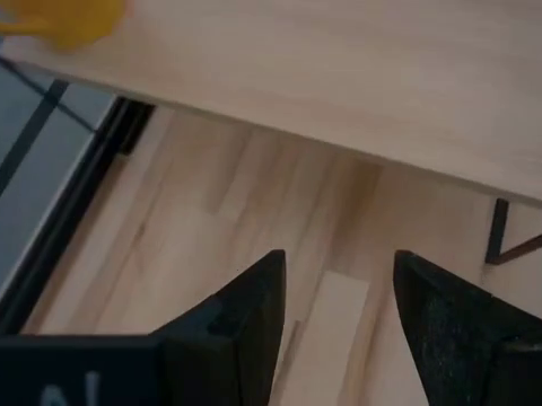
Question: In camera terms, does the TCP go up or down to point at the pale yellow-green mug?
Answer: Up in the wrist-cam view.

Question: Looking at the gripper, is the pale yellow-green mug off to its left or its right?
Answer: Hmm, left.

Question: What distance along the pointing axis separates the jaws from the pale yellow-green mug?
Answer: Roughly 164 mm ahead of the tips.

